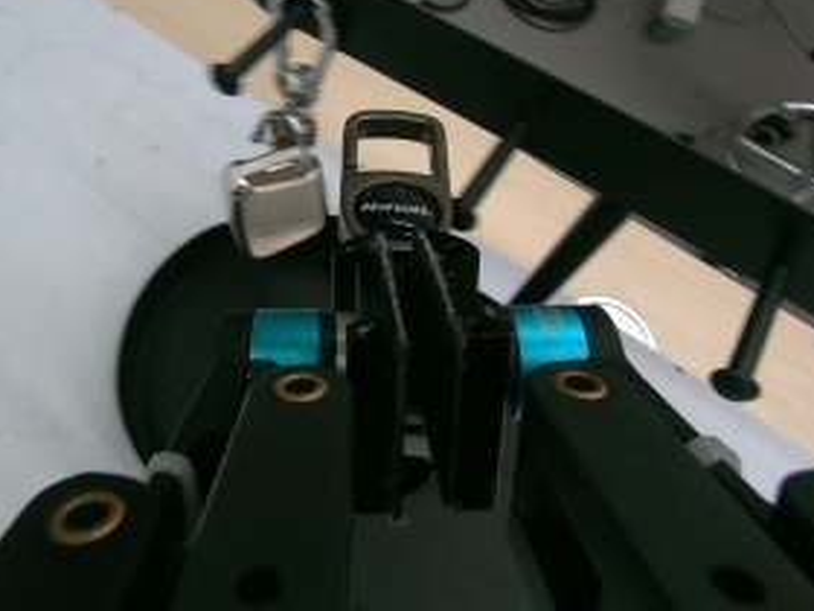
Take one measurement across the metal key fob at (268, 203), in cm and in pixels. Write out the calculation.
True size: about 3.5 cm
Edge pixels: (230, 210), (325, 194)
Size in pixels = sqrt((325 - 230)^2 + (210 - 194)^2) = 96 px
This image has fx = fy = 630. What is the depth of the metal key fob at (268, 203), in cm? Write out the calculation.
Distance = focal length * true size / size in pixels = 630 * 3.5 / 96 = 23.0 cm
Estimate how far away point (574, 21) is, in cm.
128.7
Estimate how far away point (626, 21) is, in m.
1.297
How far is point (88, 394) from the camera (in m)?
0.296
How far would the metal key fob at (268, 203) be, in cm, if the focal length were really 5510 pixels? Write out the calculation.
Distance = focal length * true size / size in pixels = 5510 * 3.5 / 96 = 200.9 cm
